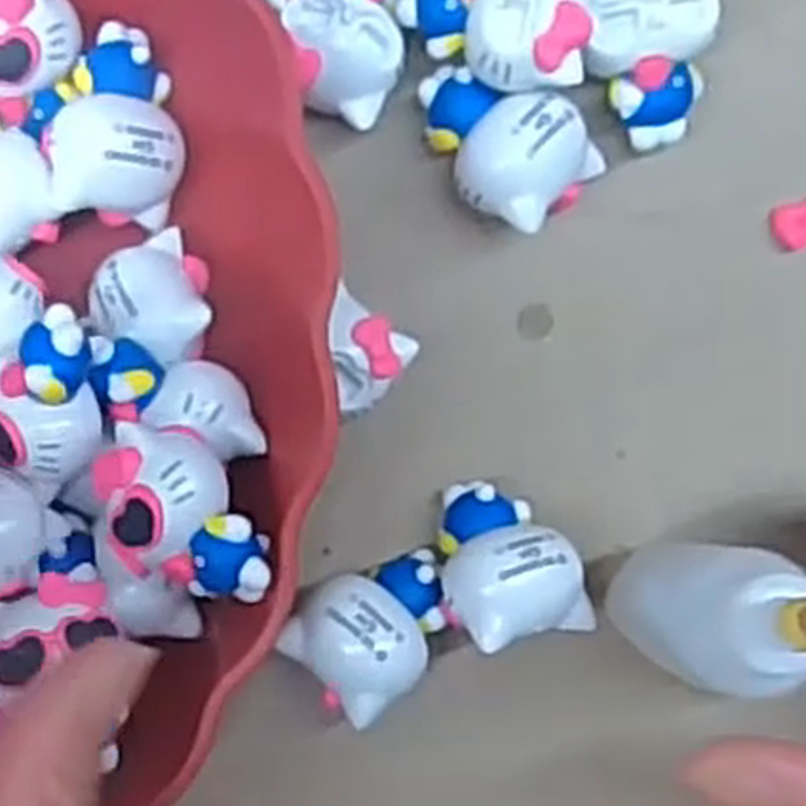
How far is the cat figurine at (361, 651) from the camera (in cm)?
26.9
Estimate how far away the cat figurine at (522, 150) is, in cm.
26.2
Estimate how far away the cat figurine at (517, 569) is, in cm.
26.5
